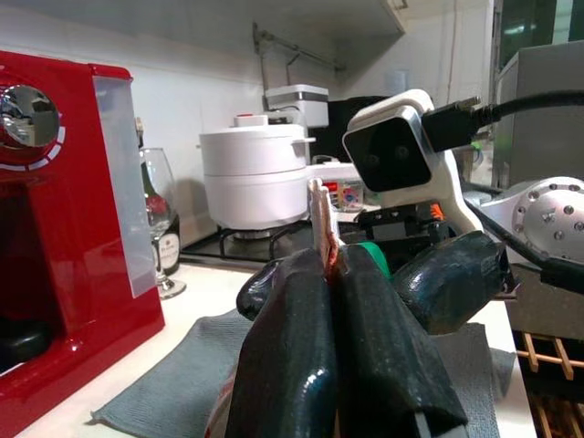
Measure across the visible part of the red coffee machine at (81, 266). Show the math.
Real span ≈ 27.9 cm
Edges: (81, 64), (81, 385)
Apparent span = 385 − 64 = 321 px
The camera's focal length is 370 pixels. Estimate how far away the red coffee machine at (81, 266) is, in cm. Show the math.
Distance from the camera = focal length × real span ÷ apparent span = 370 × 27.9 ÷ 321 = 32.2 cm
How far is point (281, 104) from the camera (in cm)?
103.1
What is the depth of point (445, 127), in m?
0.180
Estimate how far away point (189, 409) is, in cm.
29.5
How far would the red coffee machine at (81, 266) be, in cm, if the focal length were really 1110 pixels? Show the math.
Distance from the camera = focal length × real span ÷ apparent span = 1110 × 27.9 ÷ 321 = 96.5 cm
